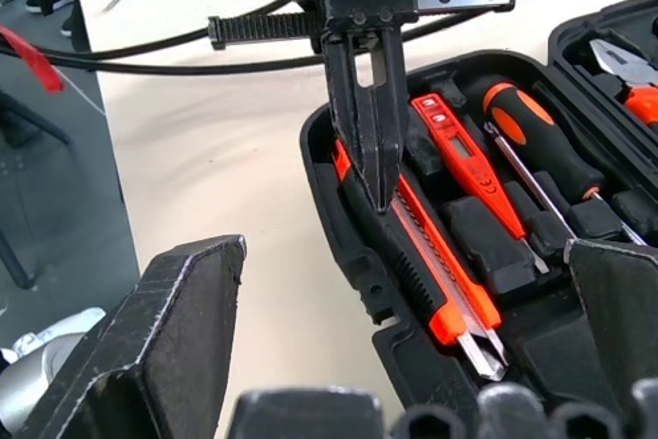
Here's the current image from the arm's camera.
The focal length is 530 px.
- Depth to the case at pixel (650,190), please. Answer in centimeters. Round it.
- 23 cm
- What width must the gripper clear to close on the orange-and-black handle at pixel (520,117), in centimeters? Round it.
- 2 cm
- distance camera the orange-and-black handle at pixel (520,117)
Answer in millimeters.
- 267 mm
